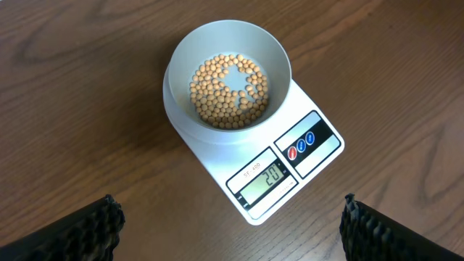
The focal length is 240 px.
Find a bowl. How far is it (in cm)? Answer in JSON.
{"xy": [228, 37], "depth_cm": 25.9}
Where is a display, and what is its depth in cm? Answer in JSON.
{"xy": [268, 178], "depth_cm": 27.0}
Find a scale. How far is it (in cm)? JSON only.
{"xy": [262, 160], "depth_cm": 27.2}
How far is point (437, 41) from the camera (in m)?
0.34
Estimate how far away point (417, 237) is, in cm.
6.6
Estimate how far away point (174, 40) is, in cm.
33.0
